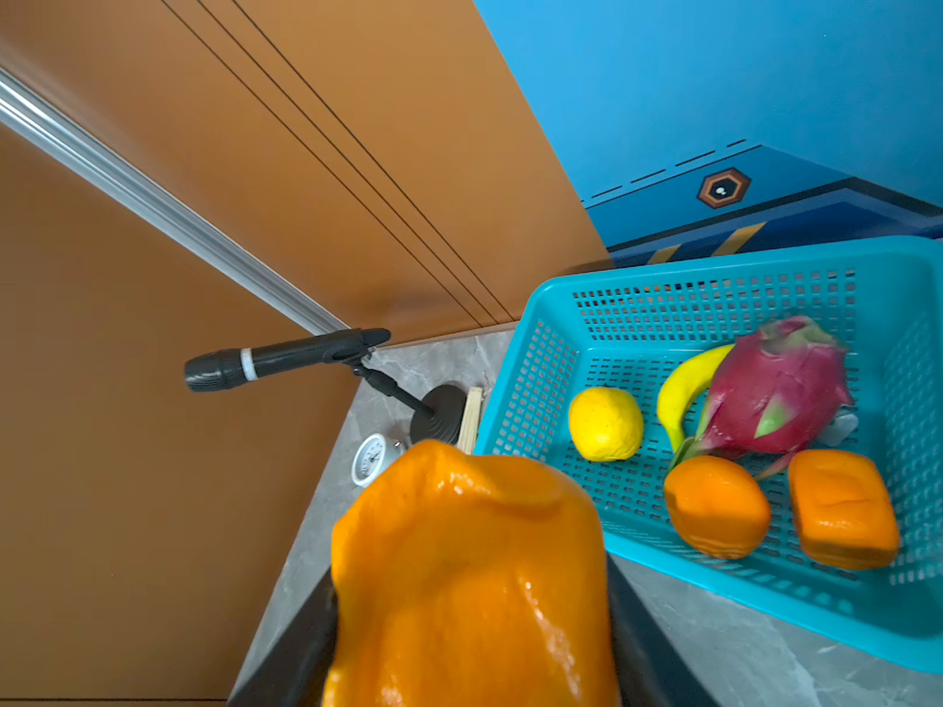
Input: Determine whether the orange @ column 717, row 502 is narrower than 6 cm.
A. Yes B. No
Output: B
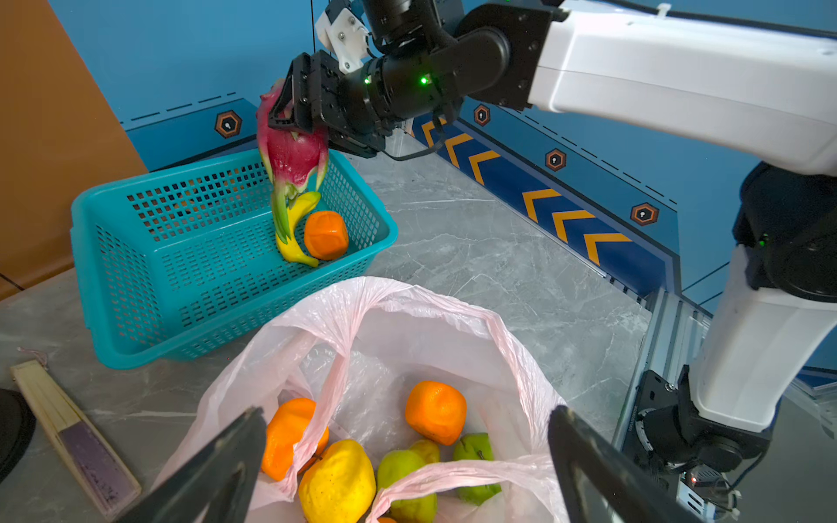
Input: Determine whether the orange fruit @ column 437, row 407 is narrower than 4 cm.
A. Yes B. No
Output: B
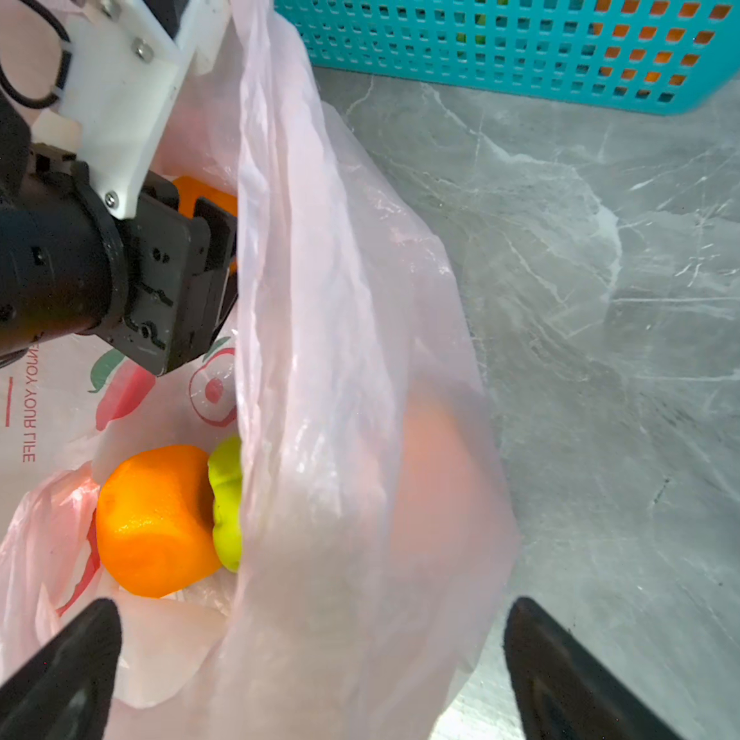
Input: Determine whether the yellow fruit @ column 156, row 499 is narrower than 10 cm.
A. No B. Yes
Output: B
